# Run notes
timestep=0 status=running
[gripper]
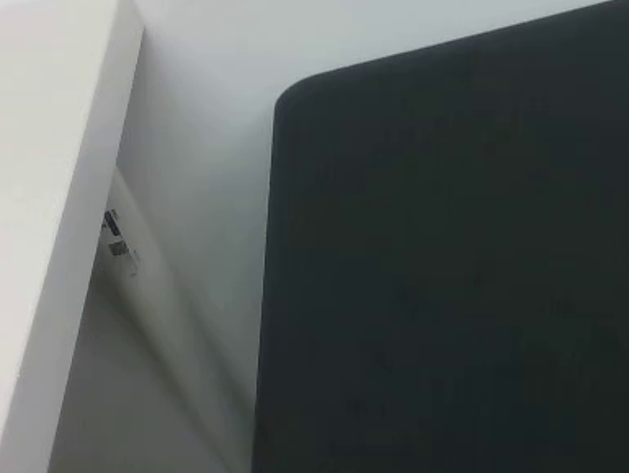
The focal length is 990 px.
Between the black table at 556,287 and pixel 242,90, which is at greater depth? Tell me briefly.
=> Pixel 242,90 is deeper.
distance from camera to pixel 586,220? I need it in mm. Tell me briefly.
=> Its depth is about 517 millimeters.
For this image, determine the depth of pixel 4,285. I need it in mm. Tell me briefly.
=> I'd estimate 524 millimeters.
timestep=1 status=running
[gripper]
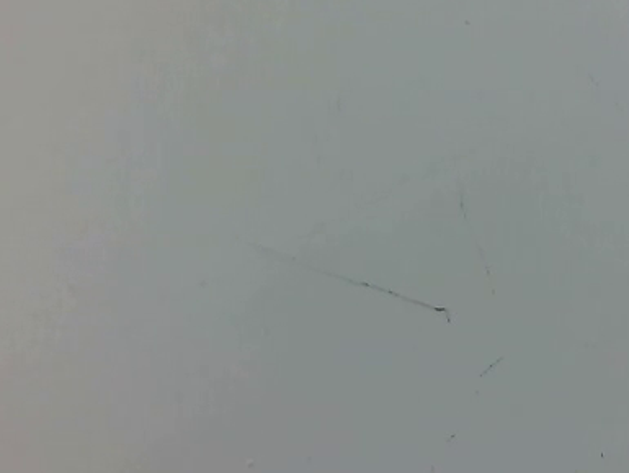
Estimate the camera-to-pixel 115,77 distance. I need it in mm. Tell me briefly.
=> 462 millimeters, roughly.
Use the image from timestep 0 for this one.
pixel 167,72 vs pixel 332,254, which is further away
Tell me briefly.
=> Pixel 167,72 is further away.
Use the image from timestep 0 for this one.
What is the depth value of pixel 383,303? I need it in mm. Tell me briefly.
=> Its depth is about 518 millimeters.
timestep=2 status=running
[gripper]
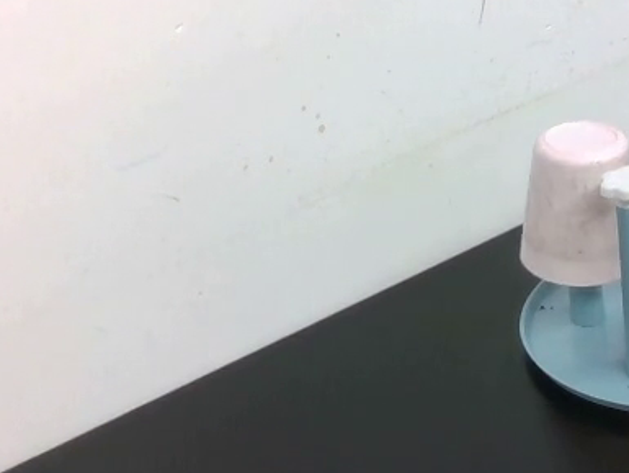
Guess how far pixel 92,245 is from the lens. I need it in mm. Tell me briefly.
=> Approximately 671 millimeters.
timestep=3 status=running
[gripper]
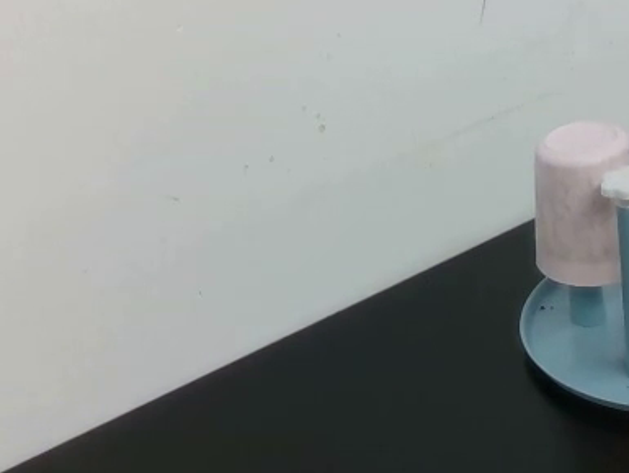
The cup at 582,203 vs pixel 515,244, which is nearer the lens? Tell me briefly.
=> That would be the cup at 582,203.
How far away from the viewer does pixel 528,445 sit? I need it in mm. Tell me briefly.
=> Roughly 596 millimeters from the viewpoint.
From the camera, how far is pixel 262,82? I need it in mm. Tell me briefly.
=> 683 millimeters from the camera.
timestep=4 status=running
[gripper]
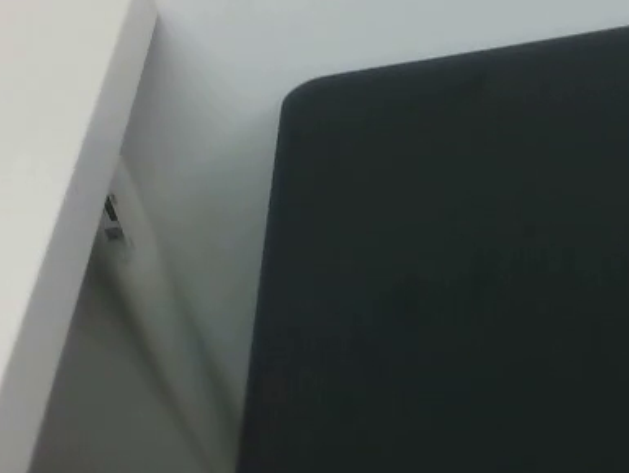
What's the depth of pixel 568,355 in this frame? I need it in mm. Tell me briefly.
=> Depth: 462 millimeters.
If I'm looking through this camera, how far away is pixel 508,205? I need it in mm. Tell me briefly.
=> 557 millimeters from the camera.
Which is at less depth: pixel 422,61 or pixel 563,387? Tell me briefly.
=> Pixel 563,387 is nearer the lens.
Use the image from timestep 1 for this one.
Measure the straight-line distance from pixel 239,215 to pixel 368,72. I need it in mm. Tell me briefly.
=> I get 91 millimeters.
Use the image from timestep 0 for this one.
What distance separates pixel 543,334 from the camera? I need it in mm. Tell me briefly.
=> 469 millimeters, roughly.
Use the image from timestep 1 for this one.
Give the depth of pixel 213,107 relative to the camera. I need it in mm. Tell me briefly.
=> Its depth is about 466 millimeters.
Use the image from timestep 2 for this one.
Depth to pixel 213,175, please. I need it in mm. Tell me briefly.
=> 693 millimeters.
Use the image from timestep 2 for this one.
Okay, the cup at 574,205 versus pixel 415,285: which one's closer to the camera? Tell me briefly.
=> The cup at 574,205.
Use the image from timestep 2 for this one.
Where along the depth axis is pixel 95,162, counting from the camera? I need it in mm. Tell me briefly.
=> It's about 651 millimeters away.
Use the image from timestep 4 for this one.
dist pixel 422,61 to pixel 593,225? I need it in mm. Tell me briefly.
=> The distance is about 220 millimeters.
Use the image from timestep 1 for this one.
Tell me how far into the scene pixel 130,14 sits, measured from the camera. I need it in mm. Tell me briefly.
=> The camera is 462 millimeters from pixel 130,14.
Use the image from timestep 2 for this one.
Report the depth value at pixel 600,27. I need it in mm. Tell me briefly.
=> 809 millimeters or so.
